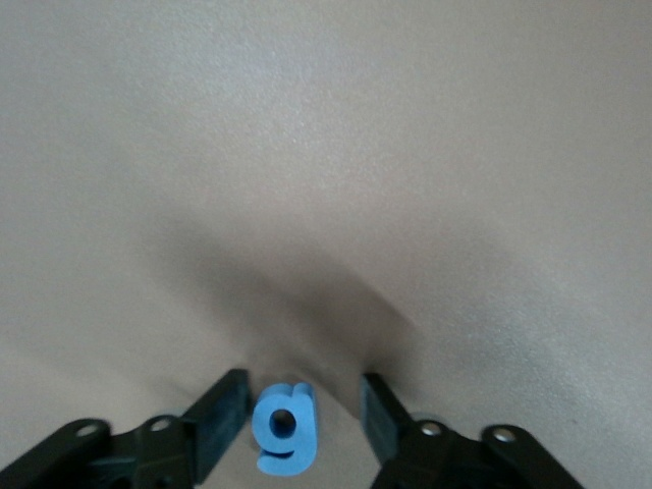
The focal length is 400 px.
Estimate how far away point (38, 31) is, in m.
0.136
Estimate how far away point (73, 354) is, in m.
0.150
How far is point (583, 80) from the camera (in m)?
0.134
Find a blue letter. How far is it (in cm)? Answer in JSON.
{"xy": [283, 422], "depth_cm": 15.1}
